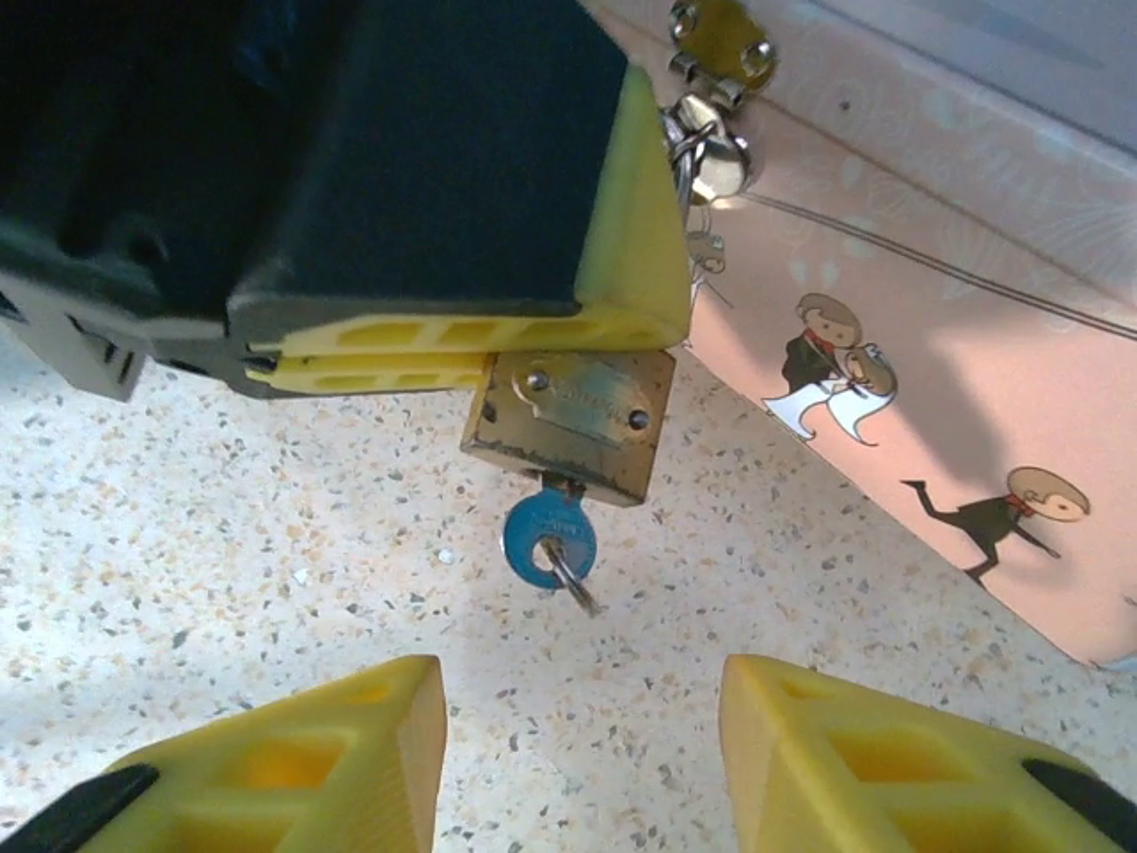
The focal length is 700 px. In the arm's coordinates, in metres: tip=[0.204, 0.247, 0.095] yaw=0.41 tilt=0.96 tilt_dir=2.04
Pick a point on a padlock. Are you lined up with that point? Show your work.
Padlock: pixel (572, 423)
Going straight down, the gripper lands at: (608, 746)
Offset right in the image ≈ -0.001 m
Offset up in the image ≈ 0.036 m
Image right, in the arm's axes = (cos(yaw), sin(yaw)) = (cos(0.41), sin(0.41)) = (0.917, 0.399)
Image up, in the arm's axes = (-sin(yaw), cos(yaw)) = (-0.399, 0.917)
Move = offset right · image right + offset up · image up = -0.001 · (0.917, 0.399) + 0.036 · (-0.399, 0.917) = (-0.015, 0.033) m
Target = tip + move = (0.204, 0.247) + (-0.015, 0.033) = (0.189, 0.280) m
Length of the move = √((-0.015)² + 0.033²) = 0.036 m
Lined up (within 0.02 m)? 0.036 ≥ 0.02, so no
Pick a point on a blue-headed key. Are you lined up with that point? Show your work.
Blue-headed key: pixel (544, 535)
Going straight down, the gripper lands at: (608, 746)
Offset right in the image ≈ -0.005 m
Offset up in the image ≈ 0.023 m
Image right, in the arm's axes = (cos(yaw), sin(yaw)) = (cos(0.41), sin(0.41)) = (0.917, 0.399)
Image up, in the arm's axes = (-sin(yaw), cos(yaw)) = (-0.399, 0.917)
Move = offset right · image right + offset up · image up = -0.005 · (0.917, 0.399) + 0.023 · (-0.399, 0.917) = (-0.014, 0.019) m
Target = tip + move = (0.204, 0.247) + (-0.014, 0.019) = (0.190, 0.266) m
Length of the move = √((-0.014)² + 0.019²) = 0.024 m
Lined up (within 0.02 m)? 0.024 ≥ 0.02, so no
